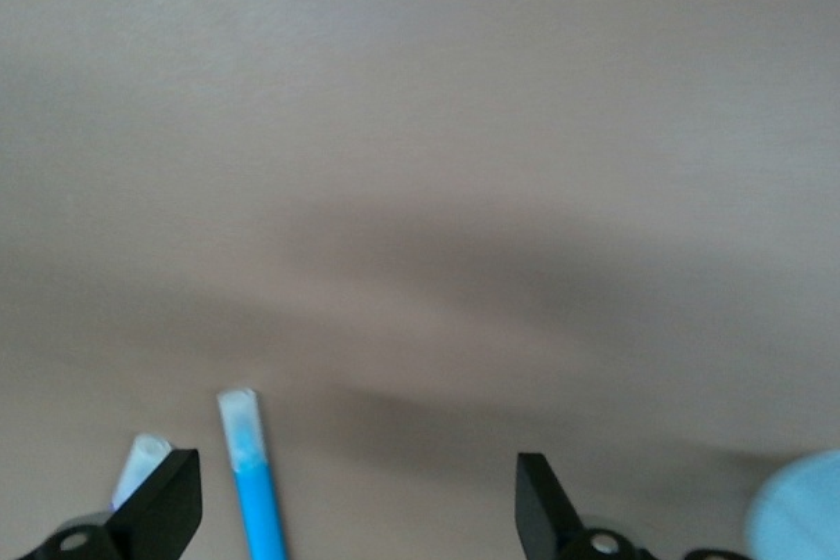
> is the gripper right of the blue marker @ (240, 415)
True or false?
True.
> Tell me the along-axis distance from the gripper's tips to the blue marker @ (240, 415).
3.0 inches.
